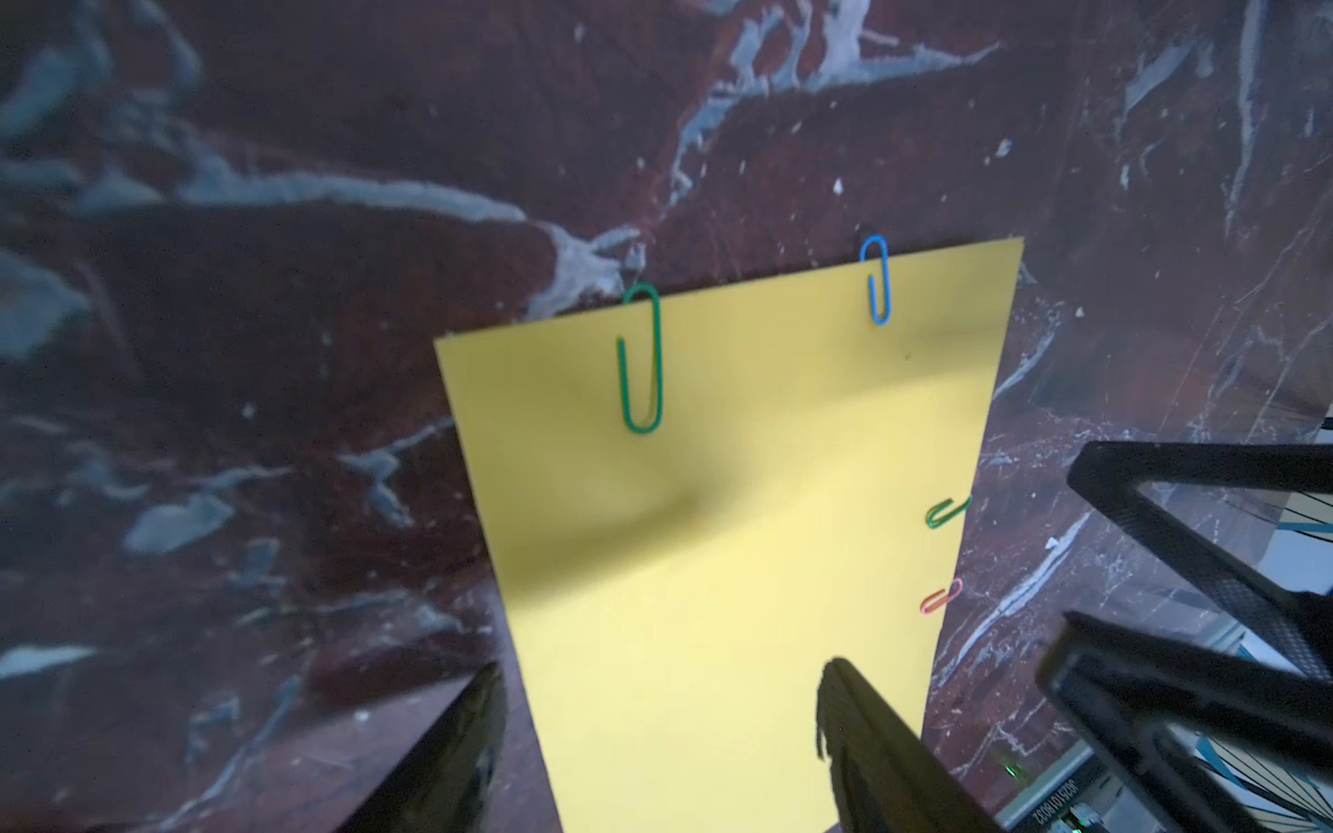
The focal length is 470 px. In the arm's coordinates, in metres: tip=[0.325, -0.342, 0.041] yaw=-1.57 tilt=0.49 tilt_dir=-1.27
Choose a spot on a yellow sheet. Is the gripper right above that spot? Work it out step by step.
Yellow sheet: pixel (721, 542)
Going straight down, the gripper lands at: (626, 609)
Offset right in the picture ≈ 0.026 m
Offset up in the picture ≈ 0.011 m
Picture right, in the arm's axes = (cos(yaw), sin(yaw)) = (cos(-1.57), sin(-1.57)) = (0.001, -1.000)
Picture up, in the arm's axes = (-sin(yaw), cos(yaw)) = (1.000, 0.001)
Move = offset right * picture right + offset up * picture up = 0.026 * (0.001, -1.000) + 0.011 * (1.000, 0.001) = (0.011, -0.026) m
New position = tip + move = (0.325, -0.342) + (0.011, -0.026) = (0.336, -0.368) m
Length of the move = sqrt(0.011^2 + (-0.026)^2) = 0.028 m
Lined up (within 0.02 m)? 0.028 >= 0.02, so no
